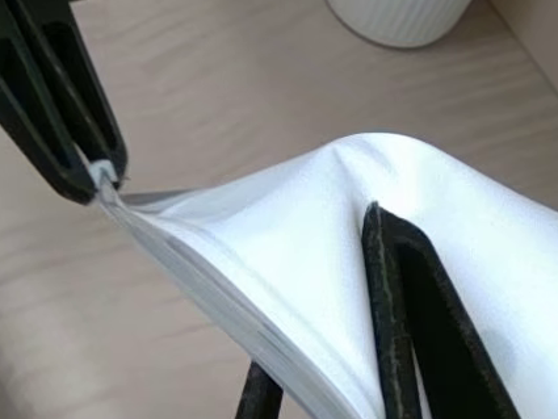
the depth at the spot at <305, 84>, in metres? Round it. 0.49 metres
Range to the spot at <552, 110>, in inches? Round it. 21 inches
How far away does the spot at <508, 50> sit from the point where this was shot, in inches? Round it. 21 inches
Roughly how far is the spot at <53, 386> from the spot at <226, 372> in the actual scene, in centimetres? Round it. 8 centimetres
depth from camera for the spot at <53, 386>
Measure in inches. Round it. 15 inches
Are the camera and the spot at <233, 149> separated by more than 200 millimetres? Yes
